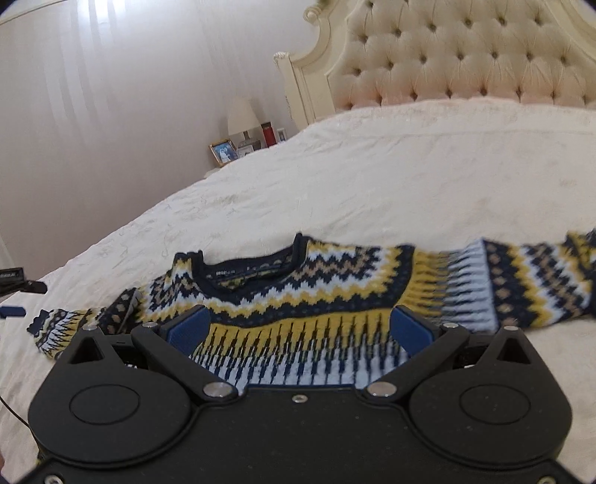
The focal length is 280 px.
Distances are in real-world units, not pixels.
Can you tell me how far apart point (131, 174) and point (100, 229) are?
1.086 ft

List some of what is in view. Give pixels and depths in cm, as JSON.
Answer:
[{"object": "tufted headboard", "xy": [465, 56], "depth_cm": 71.7}, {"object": "bed", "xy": [409, 178], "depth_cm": 47.2}]

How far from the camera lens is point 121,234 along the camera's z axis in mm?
624

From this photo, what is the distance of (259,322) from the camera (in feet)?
0.86

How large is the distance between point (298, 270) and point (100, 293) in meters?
0.35

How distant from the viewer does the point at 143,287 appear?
373mm

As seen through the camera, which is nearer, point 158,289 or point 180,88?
point 158,289

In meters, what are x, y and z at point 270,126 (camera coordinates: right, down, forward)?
(-0.178, -0.671, 1.456)

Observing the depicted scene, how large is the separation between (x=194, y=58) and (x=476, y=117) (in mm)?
1590

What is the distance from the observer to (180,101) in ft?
4.43

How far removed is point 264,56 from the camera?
132.1 cm

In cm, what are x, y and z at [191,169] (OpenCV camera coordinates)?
(-65.1, -44.6, 149.0)

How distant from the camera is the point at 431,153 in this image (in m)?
0.56

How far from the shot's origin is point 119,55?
988mm

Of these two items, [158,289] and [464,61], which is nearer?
[158,289]

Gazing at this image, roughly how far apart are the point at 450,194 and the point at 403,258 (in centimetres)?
17.9

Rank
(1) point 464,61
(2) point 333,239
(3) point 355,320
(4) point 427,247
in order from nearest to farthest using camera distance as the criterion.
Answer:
(3) point 355,320, (4) point 427,247, (2) point 333,239, (1) point 464,61

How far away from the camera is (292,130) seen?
4.855 ft
